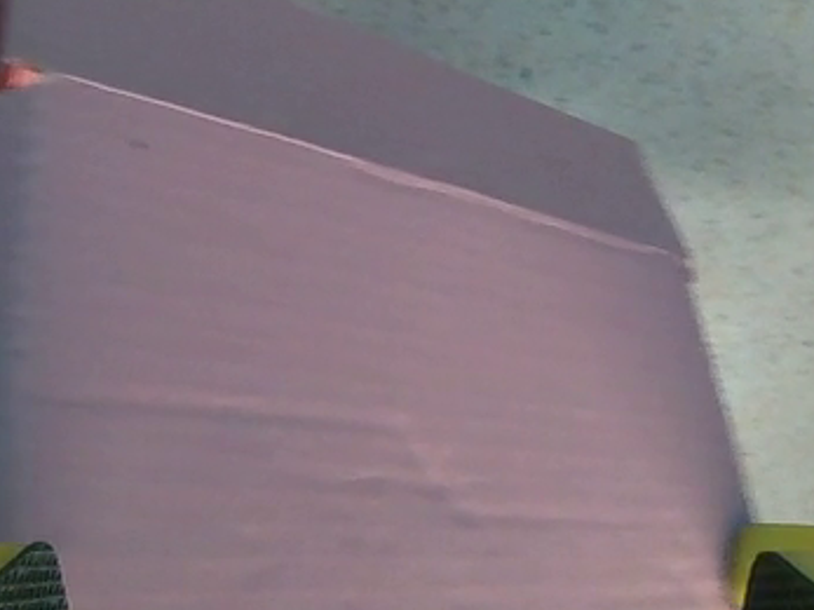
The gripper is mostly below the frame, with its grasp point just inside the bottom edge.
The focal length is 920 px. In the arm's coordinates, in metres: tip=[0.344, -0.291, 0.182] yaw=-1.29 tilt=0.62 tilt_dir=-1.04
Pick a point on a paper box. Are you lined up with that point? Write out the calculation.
Paper box: pixel (320, 402)
Where the gripper would land, going straight down: (250, 446)
Gap right in the image ≈ 0.014 m
Gap up in the image ≈ 0.000 m
Image right, in the arm's axes = (cos(yaw), sin(yaw)) = (cos(-1.29), sin(-1.29)) = (0.277, -0.961)
Image up, in the arm's axes = (-sin(yaw), cos(yaw)) = (0.961, 0.277)
Move = gap right × image right + gap up × image up = 0.014 × (0.277, -0.961) + 0.000 × (0.961, 0.277) = (0.004, -0.013) m
Target = tip + move = (0.344, -0.291) + (0.004, -0.013) = (0.348, -0.304) m
Distance to move = √(0.004² + (-0.013)²) = 0.014 m
Lined up (within 0.02 m)? 0.014 < 0.02, so yes
